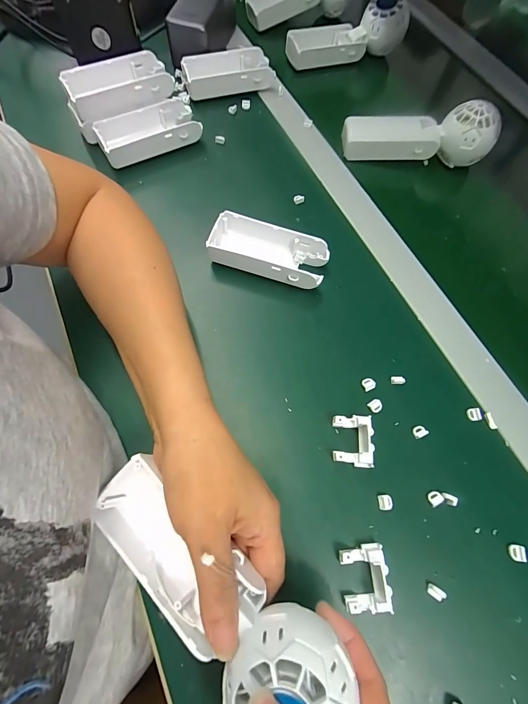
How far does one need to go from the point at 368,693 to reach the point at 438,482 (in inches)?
5.57

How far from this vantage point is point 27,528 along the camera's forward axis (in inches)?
5.34

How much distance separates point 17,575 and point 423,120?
0.54 m

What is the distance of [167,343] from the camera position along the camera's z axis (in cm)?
20.0

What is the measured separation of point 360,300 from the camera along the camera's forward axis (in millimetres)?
309

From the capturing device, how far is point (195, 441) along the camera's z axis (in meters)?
0.17

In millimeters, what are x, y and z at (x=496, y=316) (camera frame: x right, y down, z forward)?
(411, -62, 570)

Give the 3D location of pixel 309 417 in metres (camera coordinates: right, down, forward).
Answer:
(0.037, 0.053, 0.264)

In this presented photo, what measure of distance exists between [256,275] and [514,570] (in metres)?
0.30

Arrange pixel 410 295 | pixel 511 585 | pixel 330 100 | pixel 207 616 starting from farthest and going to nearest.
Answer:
pixel 330 100 > pixel 410 295 > pixel 511 585 > pixel 207 616

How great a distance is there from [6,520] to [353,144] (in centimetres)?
45.1

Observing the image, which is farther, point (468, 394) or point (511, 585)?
point (468, 394)

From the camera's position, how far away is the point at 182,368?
0.20 metres

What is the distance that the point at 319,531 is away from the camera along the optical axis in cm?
23.7

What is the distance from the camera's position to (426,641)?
213mm

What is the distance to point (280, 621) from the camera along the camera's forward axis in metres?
0.16

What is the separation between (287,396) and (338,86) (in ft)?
1.68

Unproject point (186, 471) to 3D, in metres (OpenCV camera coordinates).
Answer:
(-0.040, 0.061, 0.166)

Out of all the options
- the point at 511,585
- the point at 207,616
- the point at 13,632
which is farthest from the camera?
the point at 511,585

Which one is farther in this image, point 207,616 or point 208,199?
point 208,199

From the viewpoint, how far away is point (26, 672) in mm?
126

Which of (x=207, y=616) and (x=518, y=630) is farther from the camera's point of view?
(x=518, y=630)
